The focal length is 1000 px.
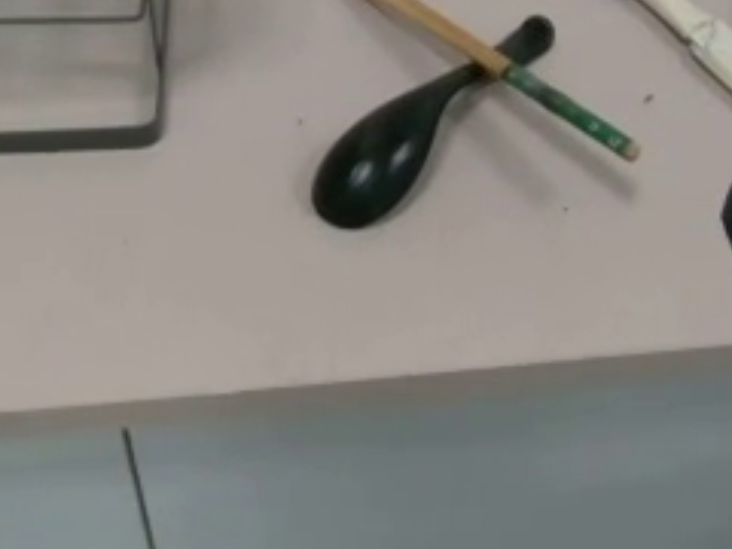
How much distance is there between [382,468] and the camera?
1.334ft

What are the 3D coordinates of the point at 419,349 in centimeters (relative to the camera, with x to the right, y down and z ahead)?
(1.7, 2.6, 35.3)

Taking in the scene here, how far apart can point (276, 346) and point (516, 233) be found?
0.109 meters

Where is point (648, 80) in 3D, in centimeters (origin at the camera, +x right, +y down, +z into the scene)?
(12.8, -8.9, 47.1)

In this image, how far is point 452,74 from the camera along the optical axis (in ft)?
1.407

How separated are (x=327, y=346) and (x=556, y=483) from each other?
15.0 cm

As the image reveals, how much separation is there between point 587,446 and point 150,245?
196mm

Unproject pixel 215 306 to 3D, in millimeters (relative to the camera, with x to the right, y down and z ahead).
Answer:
(-56, 12, 362)

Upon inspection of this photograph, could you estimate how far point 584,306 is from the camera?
1.221 feet

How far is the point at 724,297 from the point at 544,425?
0.083 m

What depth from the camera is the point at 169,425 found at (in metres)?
0.339

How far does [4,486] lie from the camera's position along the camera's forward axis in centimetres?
37.7

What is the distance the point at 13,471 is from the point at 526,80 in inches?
10.27

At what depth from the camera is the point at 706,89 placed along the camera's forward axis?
46.9 cm

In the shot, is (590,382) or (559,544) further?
(559,544)

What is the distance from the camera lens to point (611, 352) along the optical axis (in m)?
0.358

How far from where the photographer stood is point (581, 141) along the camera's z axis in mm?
438

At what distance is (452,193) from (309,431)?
11.3 centimetres

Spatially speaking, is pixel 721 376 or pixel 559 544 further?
pixel 559 544

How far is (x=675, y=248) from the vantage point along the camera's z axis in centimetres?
39.5
